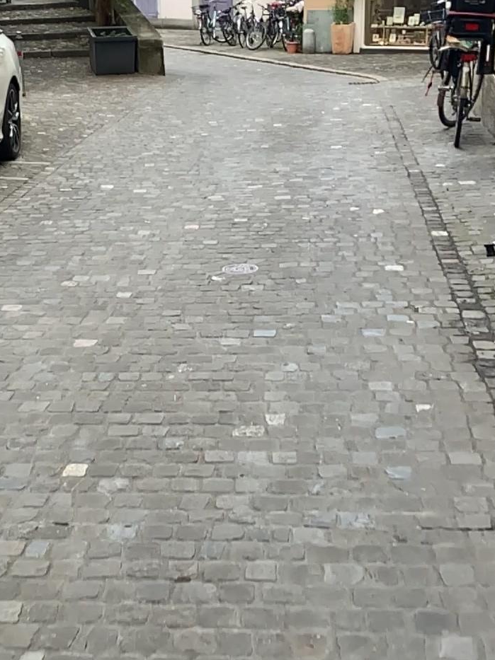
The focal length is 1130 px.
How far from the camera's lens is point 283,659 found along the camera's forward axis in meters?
2.53

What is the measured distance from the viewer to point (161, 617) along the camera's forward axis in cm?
269

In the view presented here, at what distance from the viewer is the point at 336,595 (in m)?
2.78

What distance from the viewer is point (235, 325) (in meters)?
4.69

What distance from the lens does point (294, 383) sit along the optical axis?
410 centimetres

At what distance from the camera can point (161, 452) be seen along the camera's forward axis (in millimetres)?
3579

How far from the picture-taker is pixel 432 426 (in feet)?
12.3

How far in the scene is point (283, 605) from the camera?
2735 mm
